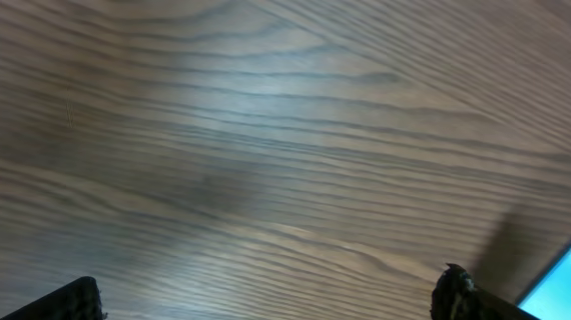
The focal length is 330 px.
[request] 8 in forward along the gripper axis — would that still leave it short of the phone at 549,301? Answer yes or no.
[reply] no
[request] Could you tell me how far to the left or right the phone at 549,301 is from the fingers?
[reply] Roughly 0.270 m to the right for the phone at 549,301.
